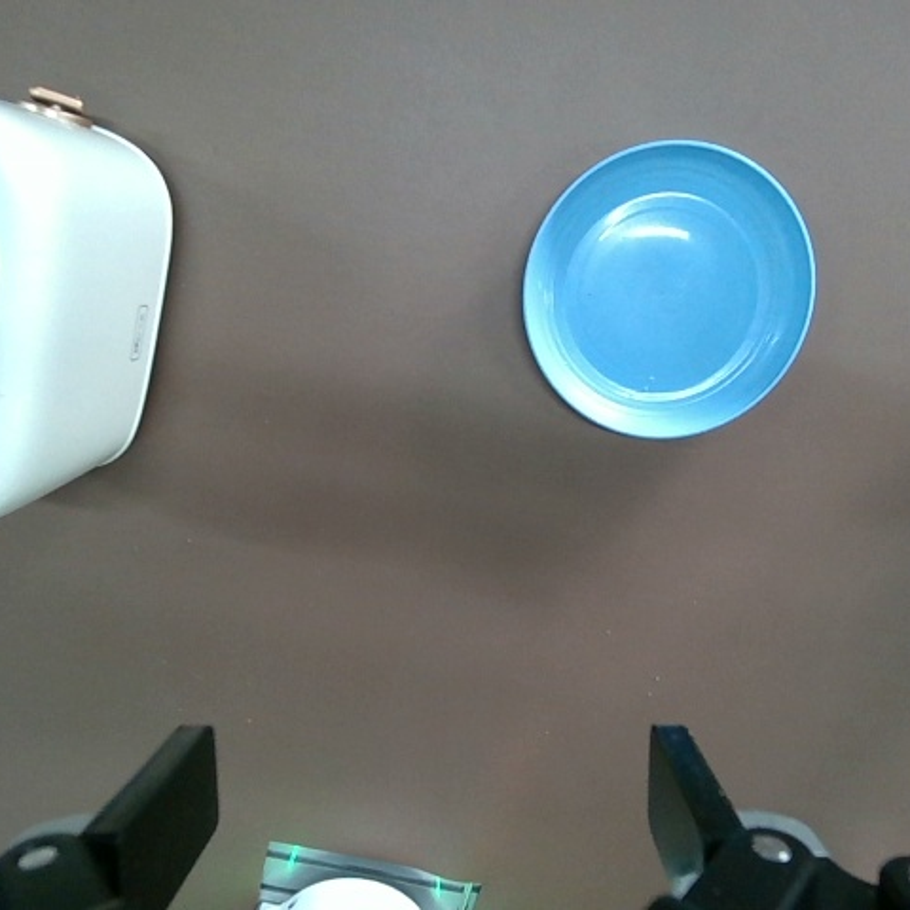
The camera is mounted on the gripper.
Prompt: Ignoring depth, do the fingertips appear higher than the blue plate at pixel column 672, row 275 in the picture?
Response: No.

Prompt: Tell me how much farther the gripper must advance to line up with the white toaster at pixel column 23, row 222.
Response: 0.202 m forward.

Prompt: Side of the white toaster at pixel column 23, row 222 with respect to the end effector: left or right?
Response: Pretty sure it's left.

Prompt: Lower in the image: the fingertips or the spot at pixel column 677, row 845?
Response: The spot at pixel column 677, row 845 is lower in the image.

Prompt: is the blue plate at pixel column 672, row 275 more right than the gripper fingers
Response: Yes

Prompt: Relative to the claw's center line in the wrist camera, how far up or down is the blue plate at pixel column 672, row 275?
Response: Offset is 0.162 m up.

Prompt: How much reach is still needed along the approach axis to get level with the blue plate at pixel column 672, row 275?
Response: 0.365 m ahead.

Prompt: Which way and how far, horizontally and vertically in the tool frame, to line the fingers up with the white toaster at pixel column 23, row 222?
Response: It's 0.212 m left and 0.161 m up.

